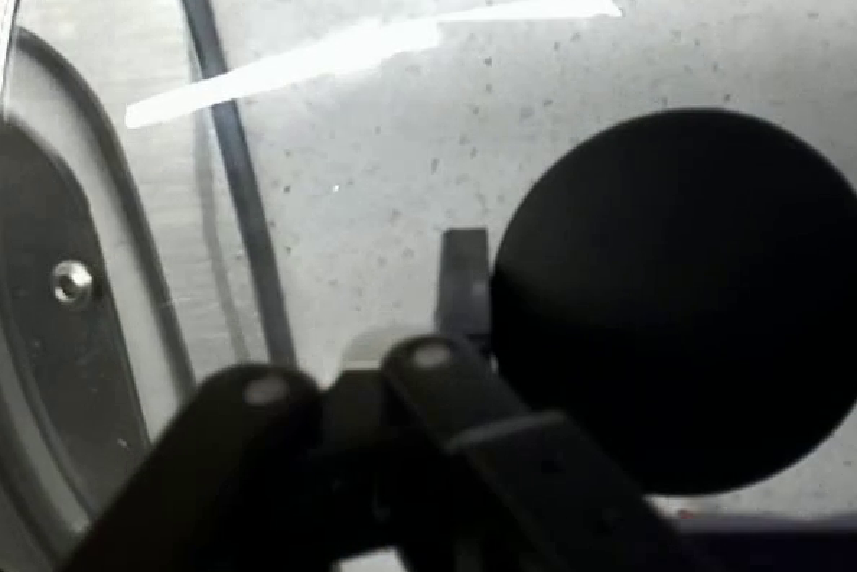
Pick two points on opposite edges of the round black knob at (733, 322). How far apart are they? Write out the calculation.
Physical span: about 5.4 cm
Edges: (540, 179), (850, 408)
Span in pixels = sqrt((850 - 540)^2 + (408 - 179)^2) = 385 px
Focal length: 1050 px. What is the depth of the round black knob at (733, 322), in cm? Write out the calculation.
Depth = focal length * physical span / span in pixels = 1050 * 5.4 / 385 = 14.7 cm
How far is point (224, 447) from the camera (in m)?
0.106
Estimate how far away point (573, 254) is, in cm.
15.1
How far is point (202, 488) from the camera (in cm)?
9.9
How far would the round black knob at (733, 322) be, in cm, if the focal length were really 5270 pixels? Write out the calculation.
Depth = focal length * physical span / span in pixels = 5270 * 5.4 / 385 = 73.9 cm
